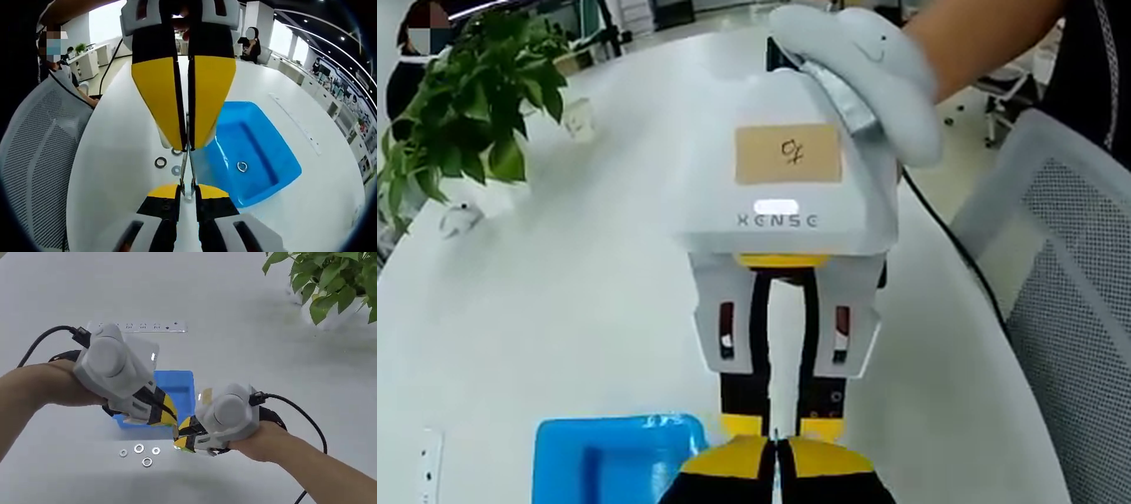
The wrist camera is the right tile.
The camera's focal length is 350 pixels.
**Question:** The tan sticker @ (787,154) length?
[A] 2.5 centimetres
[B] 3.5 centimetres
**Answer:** [A] 2.5 centimetres

